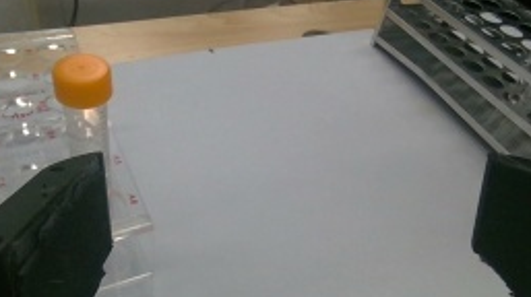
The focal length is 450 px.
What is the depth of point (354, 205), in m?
0.304
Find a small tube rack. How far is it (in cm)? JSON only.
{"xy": [470, 27], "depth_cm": 36.2}
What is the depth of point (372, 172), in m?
0.331
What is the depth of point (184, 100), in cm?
35.5
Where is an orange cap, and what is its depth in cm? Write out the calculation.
Position in the image: (83, 71)
Opposite edges: (54, 81), (110, 81)
Apparent size = 110 - 54 = 56 px
Actual size ≈ 1.9 cm
Distance = focal length * actual size / apparent size = 450 * 1.9 / 56 = 15.3 cm
